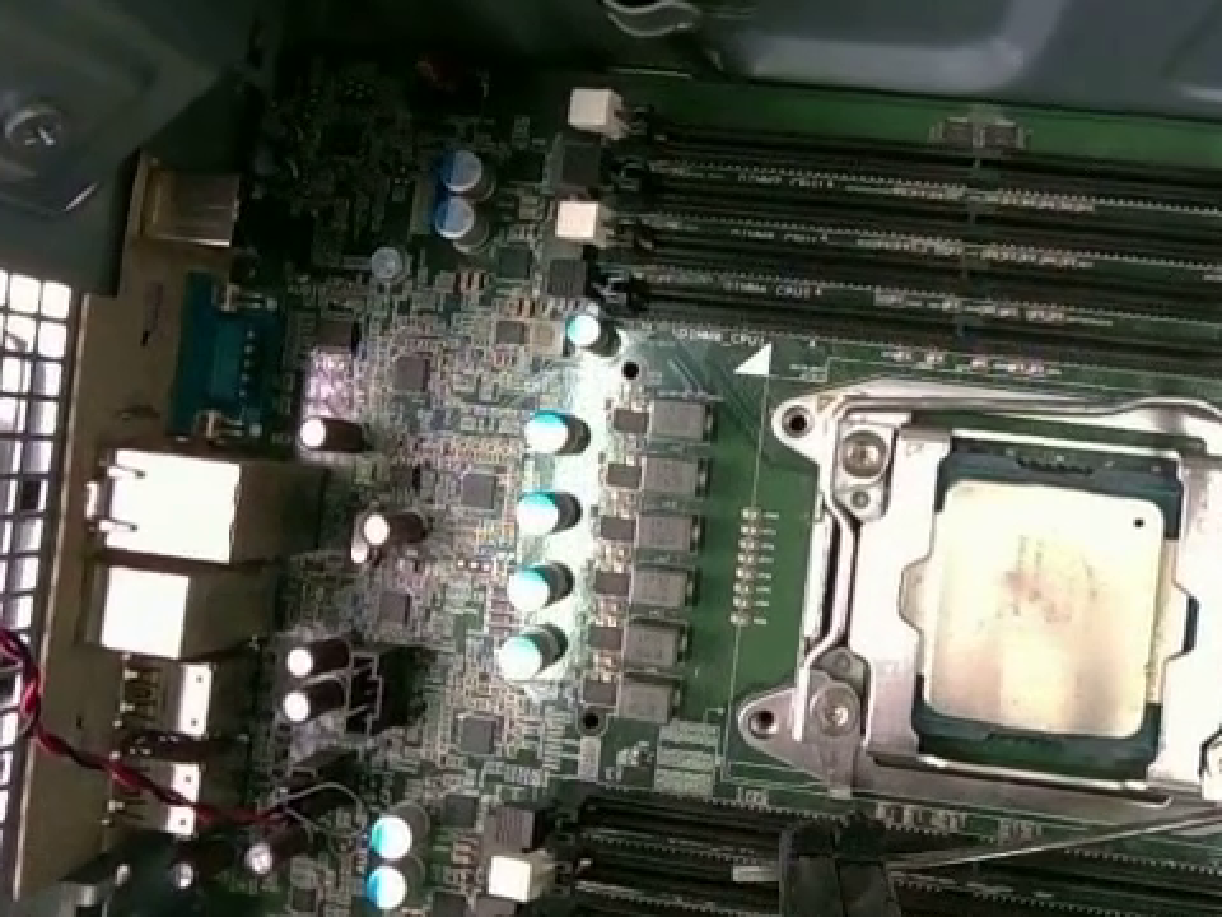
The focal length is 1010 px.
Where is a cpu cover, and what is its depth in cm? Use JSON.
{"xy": [866, 551], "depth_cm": 18.0}
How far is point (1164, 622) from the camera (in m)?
0.174
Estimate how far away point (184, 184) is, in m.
0.172
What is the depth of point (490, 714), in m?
0.191
